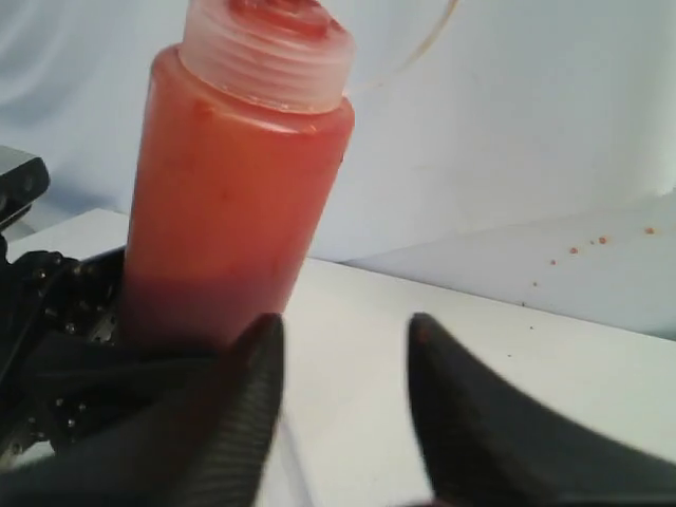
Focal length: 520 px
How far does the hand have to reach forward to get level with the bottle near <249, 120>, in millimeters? ~14 mm
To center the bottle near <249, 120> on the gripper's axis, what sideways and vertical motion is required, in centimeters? 2.0 cm left / 5.6 cm up
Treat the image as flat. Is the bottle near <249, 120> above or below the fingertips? above
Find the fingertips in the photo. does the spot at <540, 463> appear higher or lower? lower
